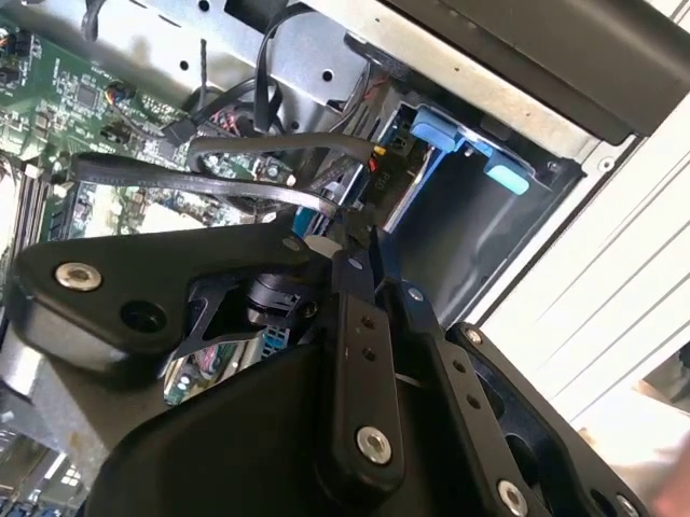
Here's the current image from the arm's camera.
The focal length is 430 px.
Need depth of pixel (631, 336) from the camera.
Somewhere near 38.2 cm.
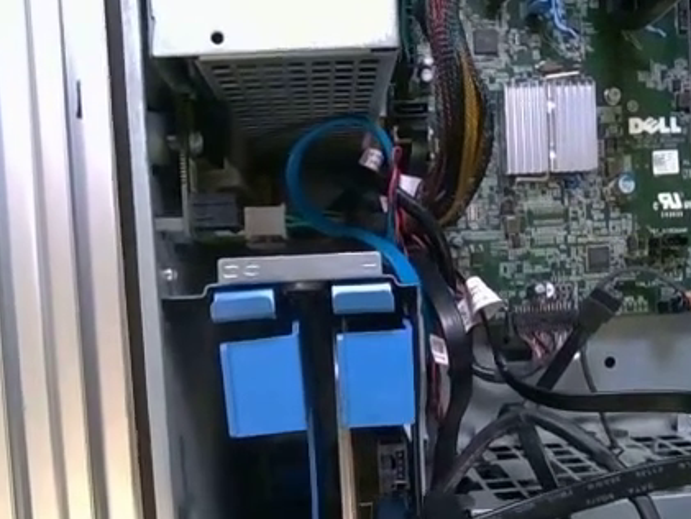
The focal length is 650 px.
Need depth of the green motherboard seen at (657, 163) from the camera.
Somewhere near 31.3 cm.
